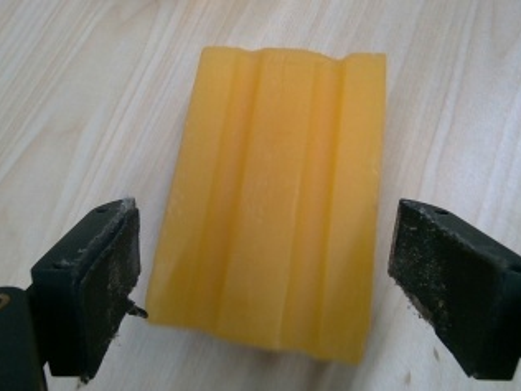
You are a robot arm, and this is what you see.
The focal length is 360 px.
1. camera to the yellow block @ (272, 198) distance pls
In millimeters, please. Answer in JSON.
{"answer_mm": 120}
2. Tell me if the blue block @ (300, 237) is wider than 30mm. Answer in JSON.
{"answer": null}
